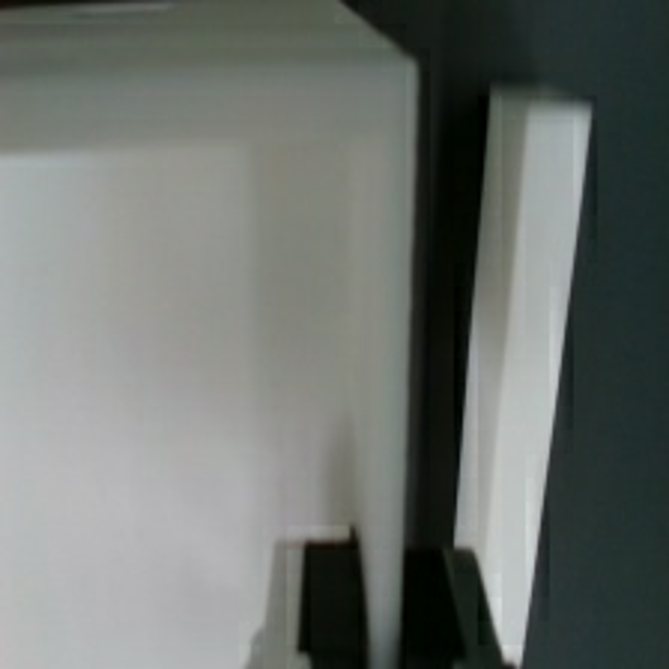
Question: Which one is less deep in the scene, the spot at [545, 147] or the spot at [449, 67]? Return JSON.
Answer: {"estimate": "spot at [545, 147]"}

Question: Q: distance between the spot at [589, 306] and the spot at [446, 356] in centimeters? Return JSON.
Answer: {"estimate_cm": 5.9}

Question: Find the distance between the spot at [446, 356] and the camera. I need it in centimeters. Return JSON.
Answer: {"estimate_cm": 19.2}

